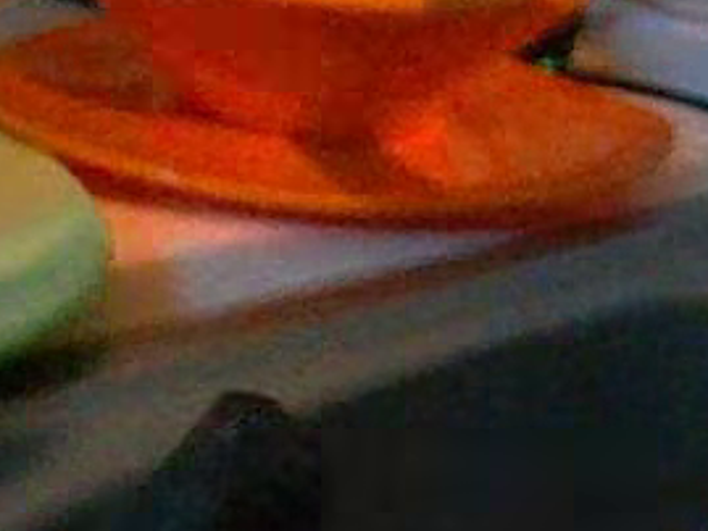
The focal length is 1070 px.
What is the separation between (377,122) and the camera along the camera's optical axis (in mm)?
349

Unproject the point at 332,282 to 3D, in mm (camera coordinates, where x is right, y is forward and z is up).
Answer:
(-5, 265, -5)

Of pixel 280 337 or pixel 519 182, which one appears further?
pixel 519 182

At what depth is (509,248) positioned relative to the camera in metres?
0.300

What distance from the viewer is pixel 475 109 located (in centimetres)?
37.3

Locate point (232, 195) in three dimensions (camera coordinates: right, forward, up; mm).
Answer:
(-31, 289, 18)

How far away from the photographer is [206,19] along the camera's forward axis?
0.308m

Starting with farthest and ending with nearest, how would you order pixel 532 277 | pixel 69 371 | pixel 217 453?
pixel 532 277 > pixel 69 371 > pixel 217 453

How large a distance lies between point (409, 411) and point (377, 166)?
0.119 meters

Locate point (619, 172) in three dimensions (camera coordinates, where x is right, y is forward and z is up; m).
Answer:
(0.084, 0.328, 0.030)

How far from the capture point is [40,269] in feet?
0.740

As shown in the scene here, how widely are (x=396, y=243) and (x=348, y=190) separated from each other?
0.027m

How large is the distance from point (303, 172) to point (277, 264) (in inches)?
2.38

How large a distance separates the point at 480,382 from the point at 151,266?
0.275ft

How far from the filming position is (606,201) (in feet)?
1.061

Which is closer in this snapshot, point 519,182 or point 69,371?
point 69,371

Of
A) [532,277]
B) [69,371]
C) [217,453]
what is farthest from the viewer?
[532,277]

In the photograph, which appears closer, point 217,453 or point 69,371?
point 217,453

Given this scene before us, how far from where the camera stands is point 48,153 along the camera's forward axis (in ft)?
0.969

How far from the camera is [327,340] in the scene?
0.241 meters

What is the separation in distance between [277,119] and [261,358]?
13.3 cm

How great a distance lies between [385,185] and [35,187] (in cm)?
10.6

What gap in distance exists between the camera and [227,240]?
281 mm
